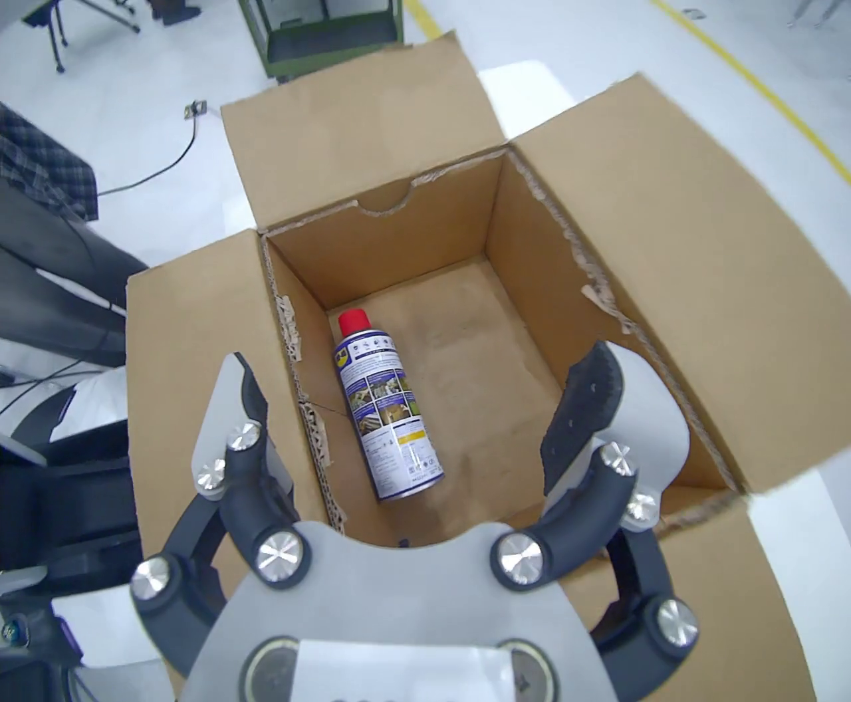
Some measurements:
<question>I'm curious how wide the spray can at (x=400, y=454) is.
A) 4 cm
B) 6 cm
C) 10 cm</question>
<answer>B)</answer>
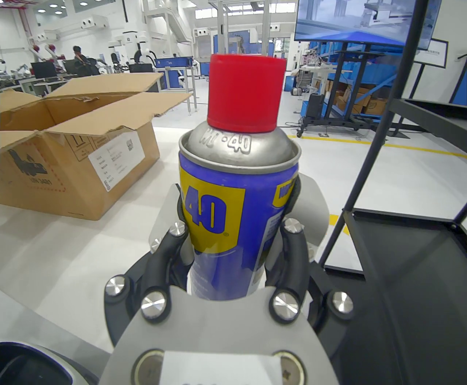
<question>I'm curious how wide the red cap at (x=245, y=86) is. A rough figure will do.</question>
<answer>3 cm</answer>
